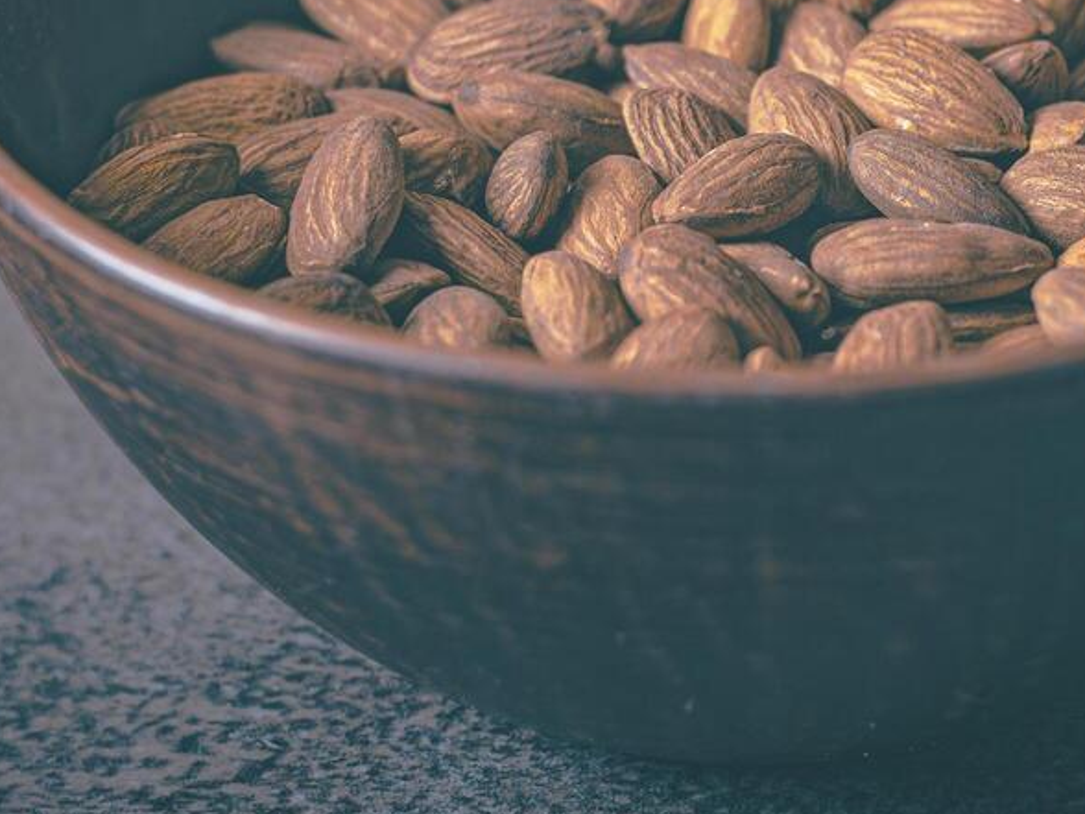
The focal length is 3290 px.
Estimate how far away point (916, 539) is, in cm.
26.1
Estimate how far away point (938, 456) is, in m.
0.256
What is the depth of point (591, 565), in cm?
26.2
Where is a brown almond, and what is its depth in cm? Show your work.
Location: (925, 261)
Edge pixels: (812, 261), (1049, 261)
Span in the image = 1049 - 812 = 237 px
Physical span ≈ 2.2 cm
Distance = focal length * physical span / span in the image = 3290 * 2.2 / 237 = 30.5 cm
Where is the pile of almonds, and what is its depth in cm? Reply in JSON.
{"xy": [777, 133], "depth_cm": 32.6}
